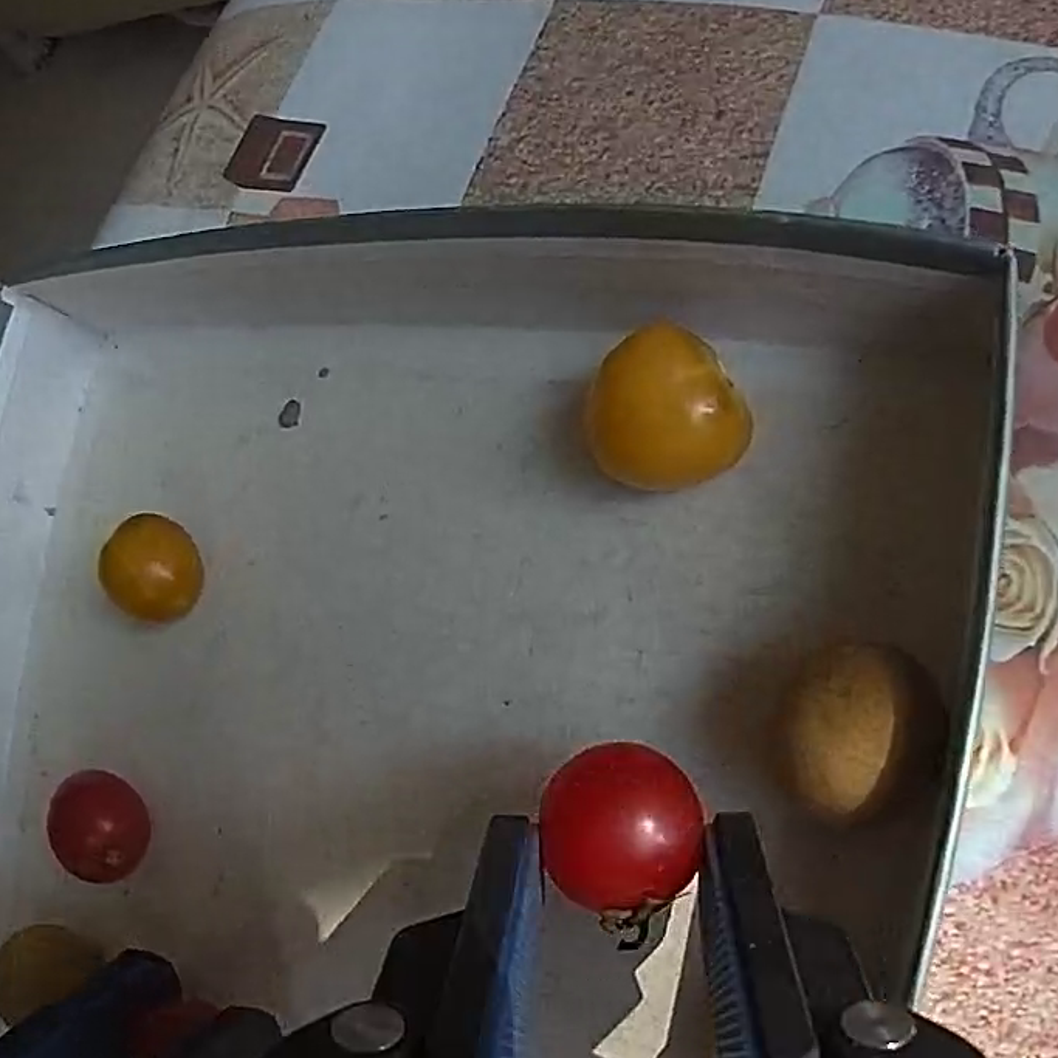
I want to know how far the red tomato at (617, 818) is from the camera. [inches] 4.5 in
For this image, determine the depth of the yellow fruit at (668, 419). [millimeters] 135 mm
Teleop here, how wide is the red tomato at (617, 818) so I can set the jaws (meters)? 0.021 m
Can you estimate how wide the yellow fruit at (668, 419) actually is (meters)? 0.023 m
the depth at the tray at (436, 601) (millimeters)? 165 mm
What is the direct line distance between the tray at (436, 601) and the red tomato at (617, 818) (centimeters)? 6.4 cm
